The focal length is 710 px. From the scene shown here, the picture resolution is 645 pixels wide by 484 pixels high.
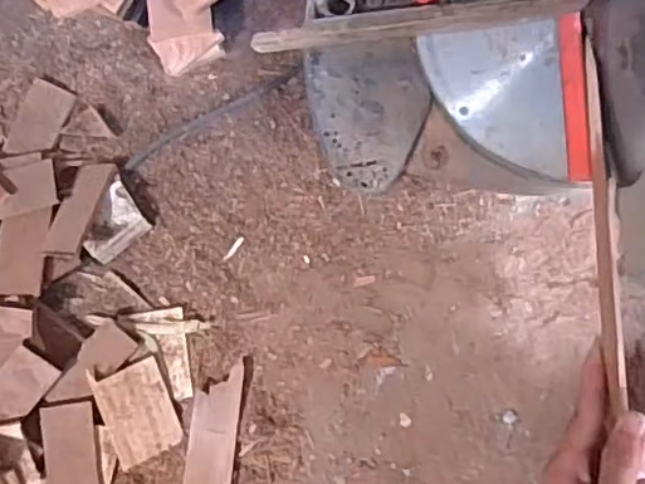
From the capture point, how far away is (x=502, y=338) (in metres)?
0.528

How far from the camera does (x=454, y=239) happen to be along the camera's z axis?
20.73 inches

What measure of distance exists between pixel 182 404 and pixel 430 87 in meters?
0.296

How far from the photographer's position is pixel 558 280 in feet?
1.720

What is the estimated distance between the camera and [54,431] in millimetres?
520

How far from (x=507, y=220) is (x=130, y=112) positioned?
0.296 metres

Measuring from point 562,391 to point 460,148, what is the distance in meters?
0.187

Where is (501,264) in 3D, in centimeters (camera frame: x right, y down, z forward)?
(12.8, 1.5, 52.4)

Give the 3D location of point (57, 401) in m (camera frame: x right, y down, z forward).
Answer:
(-0.194, 0.115, 0.518)

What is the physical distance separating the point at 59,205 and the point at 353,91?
0.237 metres

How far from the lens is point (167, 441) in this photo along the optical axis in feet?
1.775

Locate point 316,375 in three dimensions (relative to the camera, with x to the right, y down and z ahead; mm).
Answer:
(-6, 98, 539)

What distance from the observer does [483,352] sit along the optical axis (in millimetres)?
530

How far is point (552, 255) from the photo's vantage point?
52.4 centimetres

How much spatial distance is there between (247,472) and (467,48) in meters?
0.342

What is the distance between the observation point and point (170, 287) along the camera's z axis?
1.774 feet

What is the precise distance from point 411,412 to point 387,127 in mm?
211

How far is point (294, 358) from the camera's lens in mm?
538
